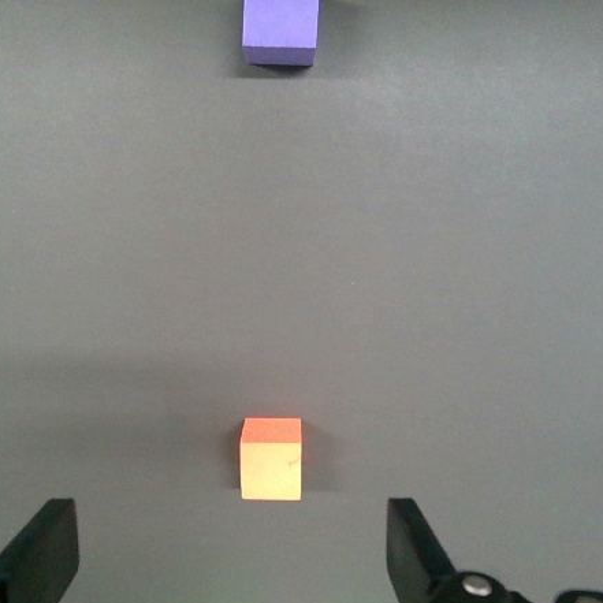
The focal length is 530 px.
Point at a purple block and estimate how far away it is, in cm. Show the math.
Position in the image: (280, 30)
Opposite edges: (242, 33), (317, 33)
Size in the image = 317 - 242 = 75 px
Real size ≈ 6.2 cm
Distance from the camera = focal length * real size / size in the image = 530 * 6.2 / 75 = 43.8 cm
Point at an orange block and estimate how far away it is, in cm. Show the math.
Position in the image: (270, 461)
Opposite edges: (270, 417), (270, 499)
Size in the image = 499 - 417 = 82 px
Real size ≈ 8.3 cm
Distance from the camera = focal length * real size / size in the image = 530 * 8.3 / 82 = 53.6 cm
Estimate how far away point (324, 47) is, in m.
0.487
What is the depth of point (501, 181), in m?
0.503
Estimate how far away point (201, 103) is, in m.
0.505
